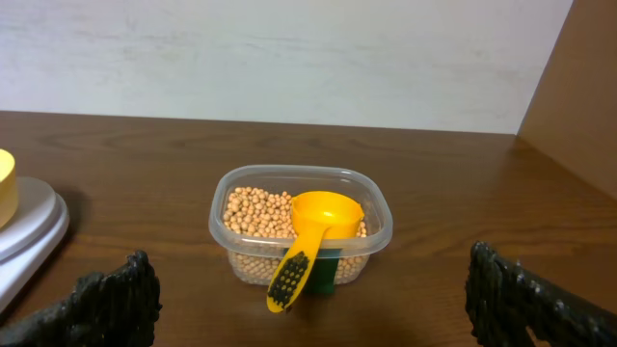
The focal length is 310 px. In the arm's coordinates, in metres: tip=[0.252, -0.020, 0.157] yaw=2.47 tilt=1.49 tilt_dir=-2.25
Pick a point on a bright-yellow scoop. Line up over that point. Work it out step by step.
Bright-yellow scoop: at (310, 234)
Where the gripper would land: below the image
Error right in the image ≈ 0.009 m
Error up in the image ≈ 0.125 m
Image right, in the arm's axes = (cos(yaw), sin(yaw)) = (cos(2.47), sin(2.47)) = (-0.783, 0.622)
Image up, in the arm's axes = (-sin(yaw), cos(yaw)) = (-0.622, -0.783)
Move = error right · image right + error up · image up = 0.009 · (-0.783, 0.622) + 0.125 · (-0.622, -0.783) = (-0.085, -0.092) m
Goal = tip + move = (0.252, -0.020) + (-0.085, -0.092) = (0.167, -0.112) m
Distance to move = √((-0.085)² + (-0.092)²) = 0.125 m
Lined up to begin with (within 0.02 m)? 0.125 ≥ 0.02, so no
